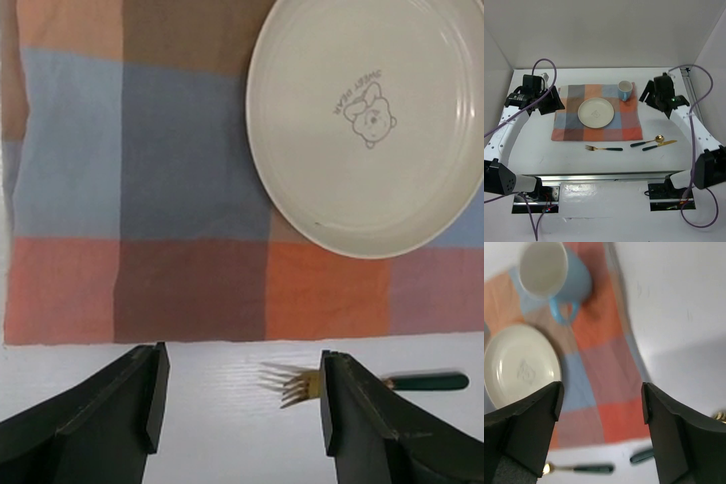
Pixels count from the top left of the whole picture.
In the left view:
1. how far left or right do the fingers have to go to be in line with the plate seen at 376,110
Right by 0.083 m
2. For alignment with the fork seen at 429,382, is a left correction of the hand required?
No
